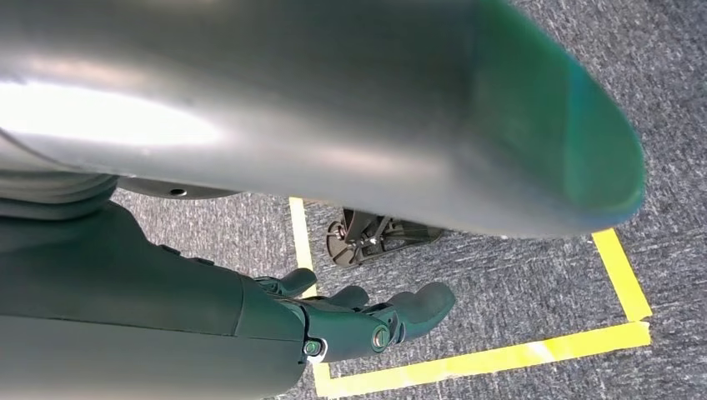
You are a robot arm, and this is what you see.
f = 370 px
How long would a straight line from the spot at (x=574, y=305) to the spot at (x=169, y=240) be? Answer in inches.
Best guess: 39.5 in.
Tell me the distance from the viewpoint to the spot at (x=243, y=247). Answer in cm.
It's roughly 94.9 cm from the lens.
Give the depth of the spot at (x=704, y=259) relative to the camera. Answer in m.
It's about 0.588 m away.
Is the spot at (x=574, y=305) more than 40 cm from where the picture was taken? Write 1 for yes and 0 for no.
1
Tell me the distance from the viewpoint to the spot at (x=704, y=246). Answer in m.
Roughly 0.595 m from the viewpoint.
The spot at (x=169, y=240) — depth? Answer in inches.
Somewhere near 41.9 in.
